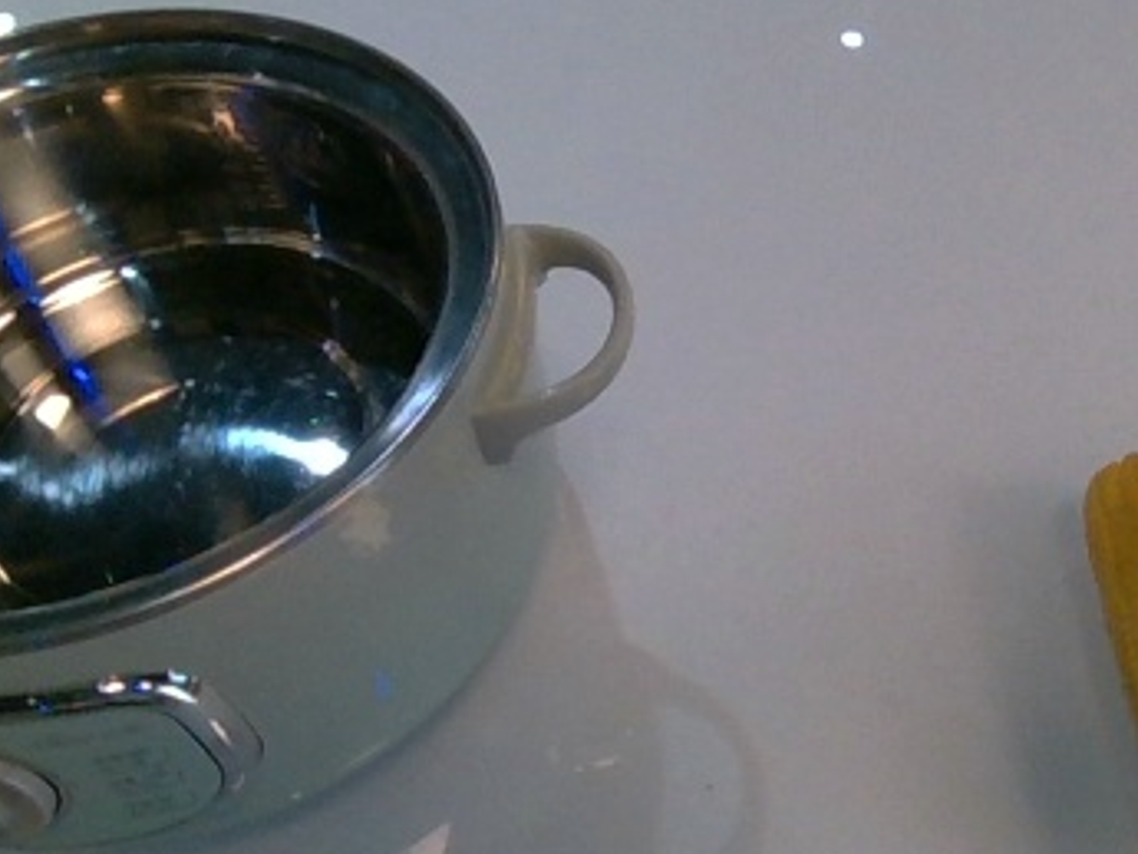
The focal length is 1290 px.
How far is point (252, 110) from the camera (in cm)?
43.7
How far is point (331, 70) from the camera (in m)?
0.432
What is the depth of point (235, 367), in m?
0.483
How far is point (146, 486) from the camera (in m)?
0.419
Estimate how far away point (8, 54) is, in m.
0.396
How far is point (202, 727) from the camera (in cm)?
33.1
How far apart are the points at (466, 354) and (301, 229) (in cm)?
11.9
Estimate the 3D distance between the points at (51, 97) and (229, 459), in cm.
12.6
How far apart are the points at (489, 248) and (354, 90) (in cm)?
10.1
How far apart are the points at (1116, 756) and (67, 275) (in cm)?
40.7
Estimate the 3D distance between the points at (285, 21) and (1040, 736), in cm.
33.9
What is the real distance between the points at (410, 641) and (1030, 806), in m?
0.210
